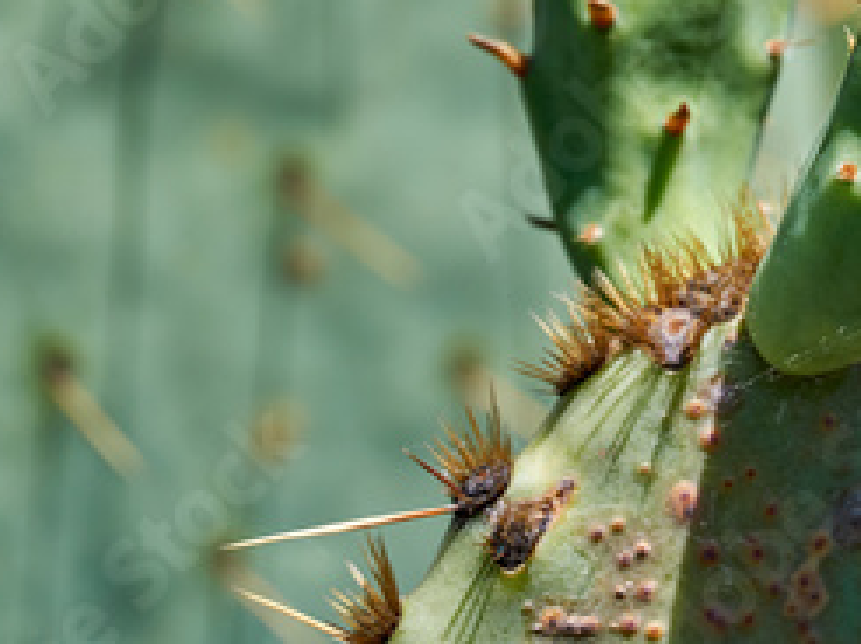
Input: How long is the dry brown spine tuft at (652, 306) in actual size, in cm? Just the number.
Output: 2.8
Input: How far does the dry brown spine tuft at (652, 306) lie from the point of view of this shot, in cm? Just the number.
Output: 34.8
